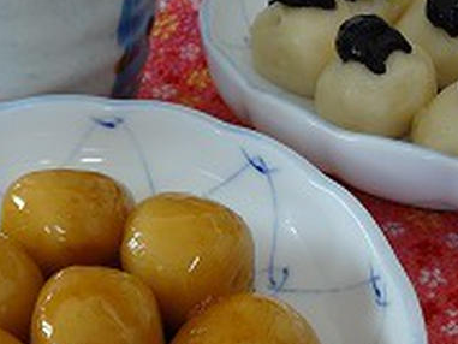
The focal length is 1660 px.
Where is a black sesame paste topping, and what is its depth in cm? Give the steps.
Pixel: (369, 42)
Opposite edges: (337, 35), (410, 49)
Size in pixels = √((410 - 337)² + (49 - 35)²) = 74 px
Real size ≈ 1.8 cm
Depth = focal length · real size / size in pixels = 1660 · 1.8 / 74 = 40.4 cm
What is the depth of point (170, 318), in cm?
34.4
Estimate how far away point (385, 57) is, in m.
0.404
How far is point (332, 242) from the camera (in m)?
0.359
